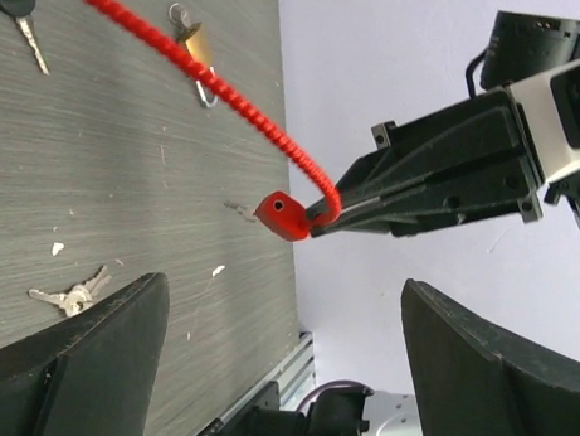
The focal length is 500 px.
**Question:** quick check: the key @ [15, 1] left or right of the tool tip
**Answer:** Left.

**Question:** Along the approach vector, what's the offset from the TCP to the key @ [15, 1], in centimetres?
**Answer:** Approx. 20.3 cm.

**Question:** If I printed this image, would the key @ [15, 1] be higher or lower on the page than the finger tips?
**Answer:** Higher.

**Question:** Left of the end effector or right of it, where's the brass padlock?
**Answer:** Left.

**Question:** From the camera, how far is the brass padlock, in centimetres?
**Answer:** Approx. 47.7 cm.

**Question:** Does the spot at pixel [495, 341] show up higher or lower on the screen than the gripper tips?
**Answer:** Lower.

